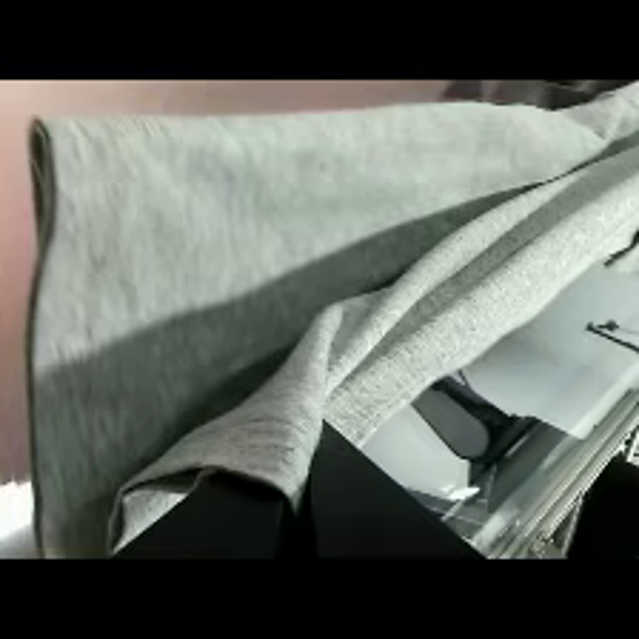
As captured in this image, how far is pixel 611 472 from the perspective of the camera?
0.77 meters
